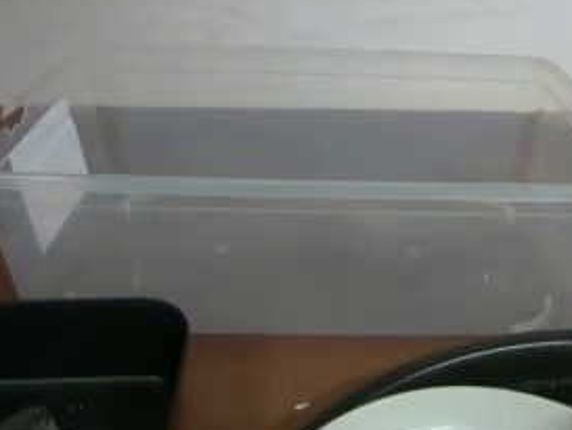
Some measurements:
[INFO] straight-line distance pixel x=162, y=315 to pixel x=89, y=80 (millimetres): 199
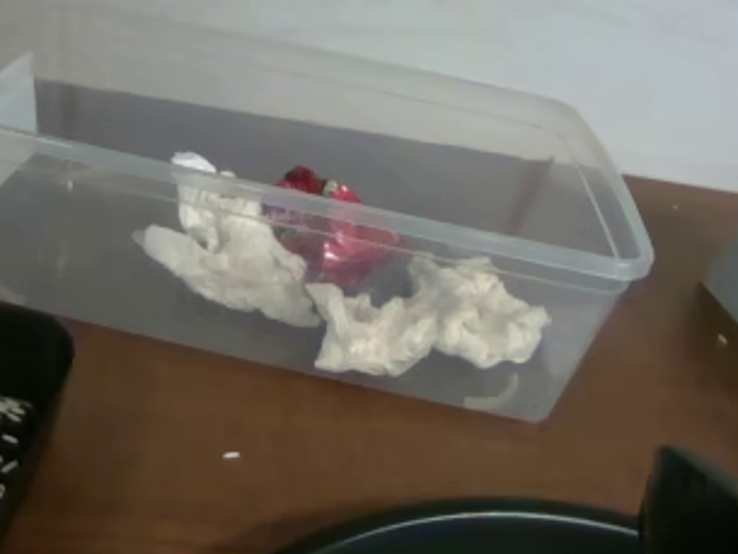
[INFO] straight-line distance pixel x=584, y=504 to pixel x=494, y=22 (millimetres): 372
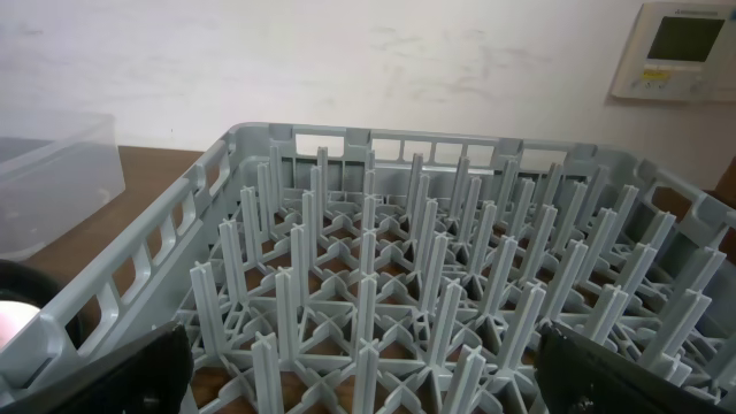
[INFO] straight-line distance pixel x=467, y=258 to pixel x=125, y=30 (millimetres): 577
